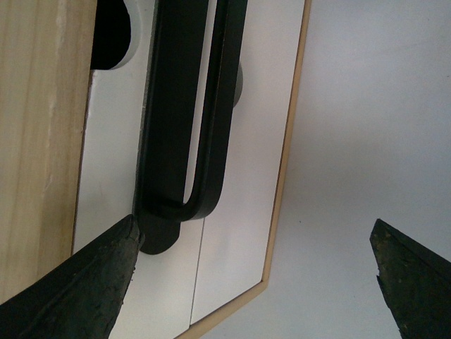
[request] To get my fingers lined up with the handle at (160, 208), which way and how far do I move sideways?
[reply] left 3.9 cm
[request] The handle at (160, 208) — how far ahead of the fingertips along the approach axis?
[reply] 2.7 cm
